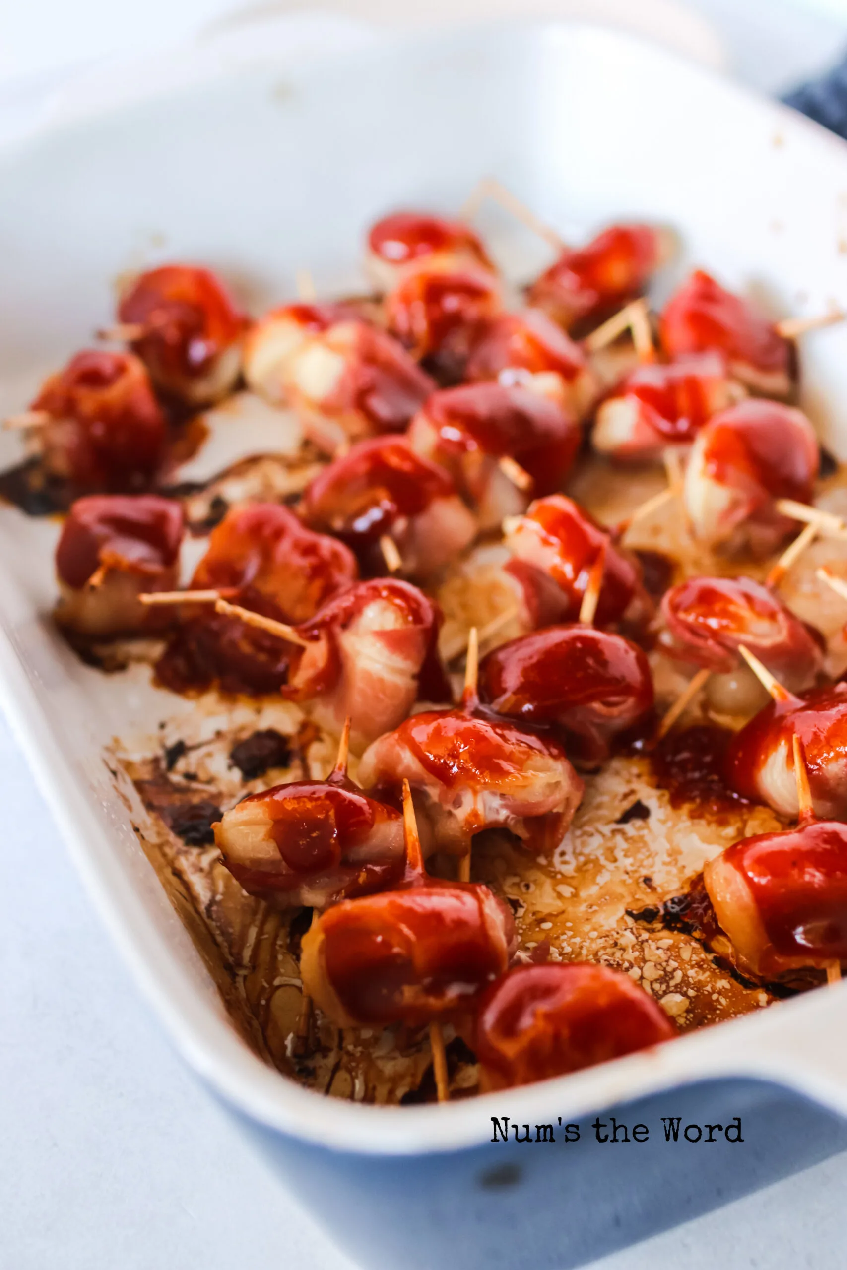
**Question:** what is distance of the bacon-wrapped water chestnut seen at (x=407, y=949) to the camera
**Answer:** 11.4 inches

